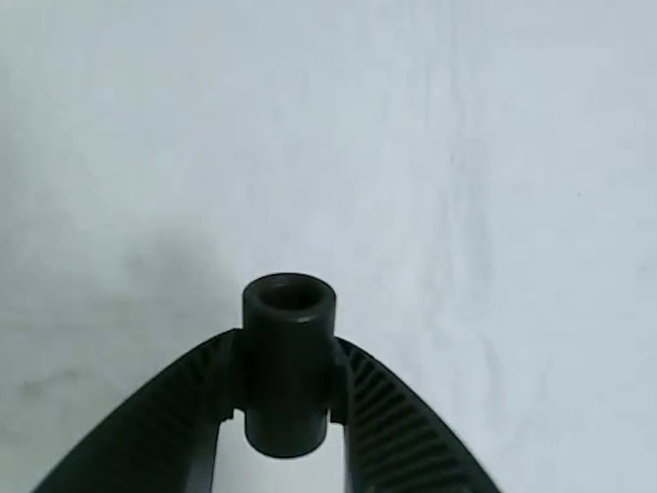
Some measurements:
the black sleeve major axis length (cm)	4.3
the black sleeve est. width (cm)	2.2
